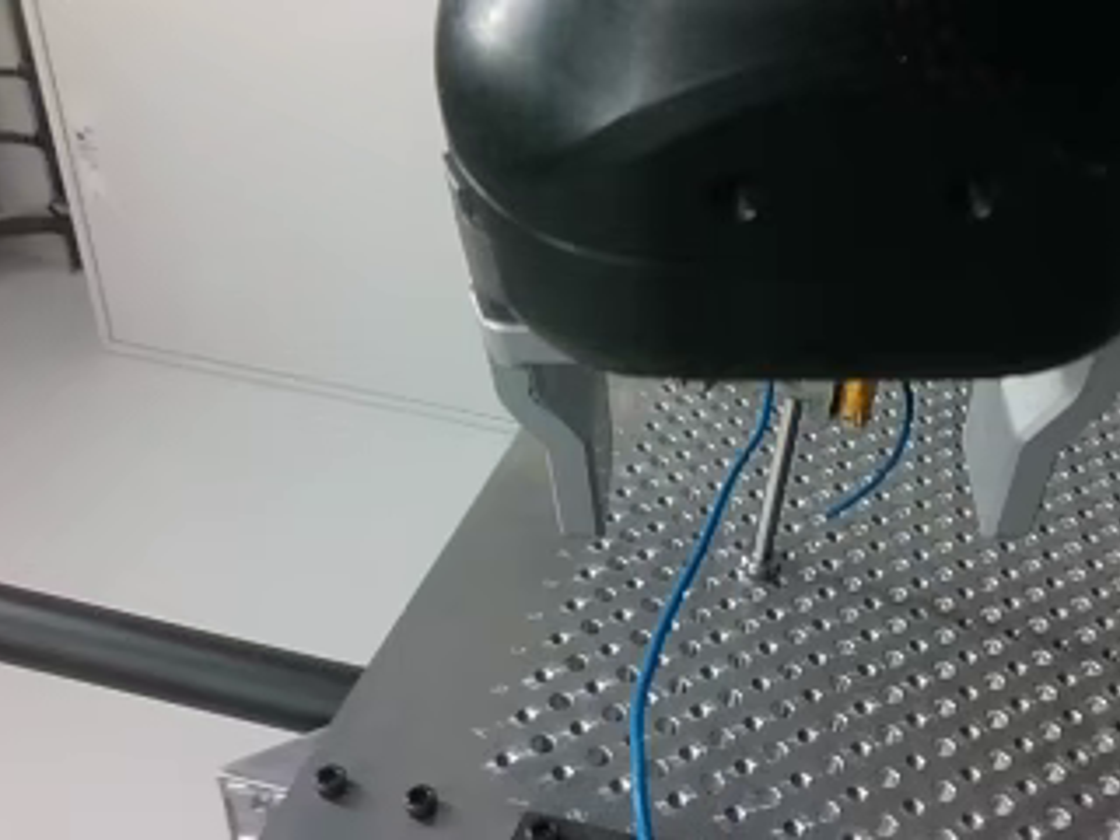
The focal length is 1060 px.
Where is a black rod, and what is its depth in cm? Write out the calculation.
Pixel: (208, 673)
Edge pixels: (143, 693), (159, 624)
Apparent size = sqrt((159 - 143)**2 + (693 - 624)**2) = 71 px
Actual size ~ 2.7 cm
Depth = focal length * actual size / apparent size = 1060 * 2.7 / 71 = 40.3 cm
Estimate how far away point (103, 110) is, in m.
1.515
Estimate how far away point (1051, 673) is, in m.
0.433
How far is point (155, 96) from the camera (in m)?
1.486
